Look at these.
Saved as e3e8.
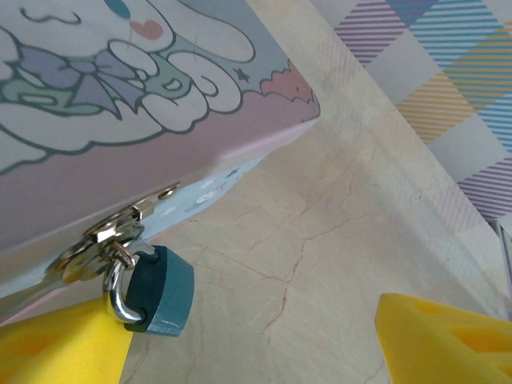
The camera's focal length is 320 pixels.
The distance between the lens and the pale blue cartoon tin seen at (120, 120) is 58 mm.
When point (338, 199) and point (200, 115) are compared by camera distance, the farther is point (338, 199).
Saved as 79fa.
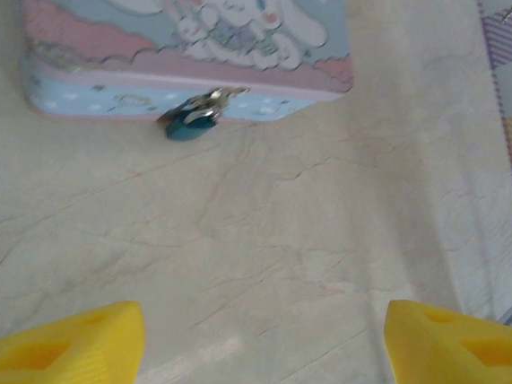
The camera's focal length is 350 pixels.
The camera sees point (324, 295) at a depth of 285 mm.
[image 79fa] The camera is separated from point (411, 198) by 372 mm.
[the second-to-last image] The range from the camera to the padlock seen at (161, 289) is 83 mm.
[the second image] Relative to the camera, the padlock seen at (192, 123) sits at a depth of 204 mm.
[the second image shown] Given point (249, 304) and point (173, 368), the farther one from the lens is point (249, 304).
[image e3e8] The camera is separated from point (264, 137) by 82 mm.
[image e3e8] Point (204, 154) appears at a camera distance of 67 mm.
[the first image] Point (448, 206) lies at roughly 411 mm from the camera.
